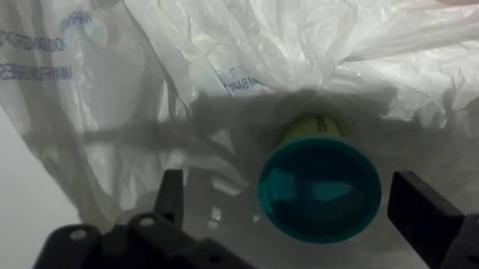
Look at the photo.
> which one closer to camera, the teal-lidded tub near (320, 188) or the bag near (245, 39)?
the teal-lidded tub
> Would a 10 centimeters slot accommodate the teal-lidded tub near (320, 188) widthwise? Yes or no?
yes
